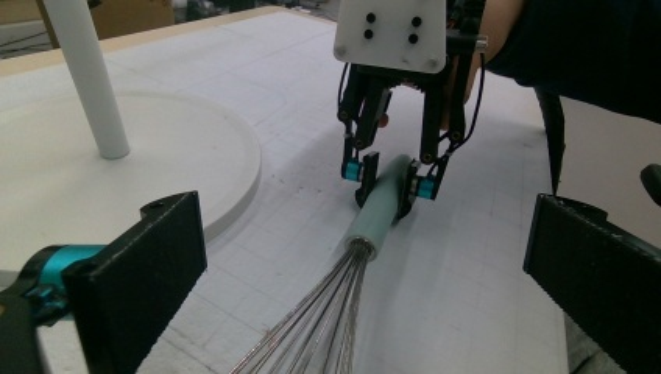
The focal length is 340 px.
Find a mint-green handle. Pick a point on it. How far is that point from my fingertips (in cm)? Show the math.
Where the fingertips would meet: pixel (359, 209), depth ≈ 11.4 cm
Mint-green handle: pixel (370, 225), depth ≈ 21.1 cm
Forward = object depth − fingertip depth = 21.1 − 11.4 = 9.7 cm
Right of the fingertips ≈ 1.5 cm
Down from the fingertips ≈ 1.6 cm
Distance = √(forward² + right² + down²) = √(9.7² + 1.5² + 1.6²) = 9.9 cm
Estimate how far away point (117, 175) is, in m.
0.227
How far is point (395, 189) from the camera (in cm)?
24.7
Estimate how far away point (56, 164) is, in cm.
22.5
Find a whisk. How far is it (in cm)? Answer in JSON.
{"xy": [306, 346], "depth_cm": 16.7}
